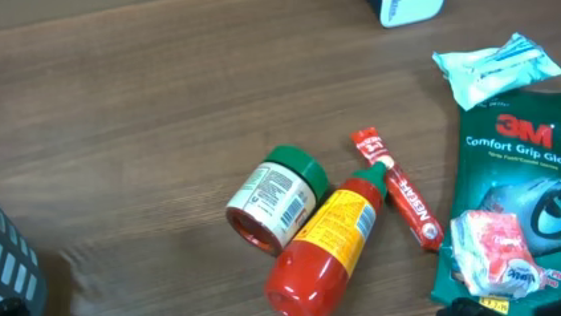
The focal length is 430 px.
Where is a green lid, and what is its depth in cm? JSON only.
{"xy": [288, 156], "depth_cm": 39.8}
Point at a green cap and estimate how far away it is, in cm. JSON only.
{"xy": [370, 174], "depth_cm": 41.8}
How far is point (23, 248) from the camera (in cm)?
35.1
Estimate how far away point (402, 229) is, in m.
0.421
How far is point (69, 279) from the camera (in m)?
0.415
